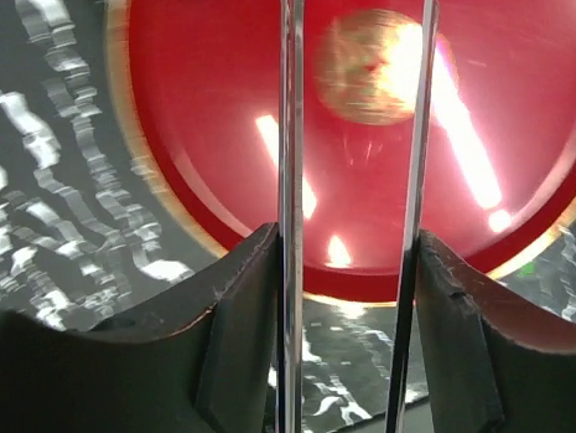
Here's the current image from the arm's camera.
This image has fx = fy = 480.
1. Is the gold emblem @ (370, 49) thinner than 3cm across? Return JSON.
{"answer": false}
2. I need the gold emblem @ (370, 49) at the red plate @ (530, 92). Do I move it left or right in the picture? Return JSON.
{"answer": "right"}
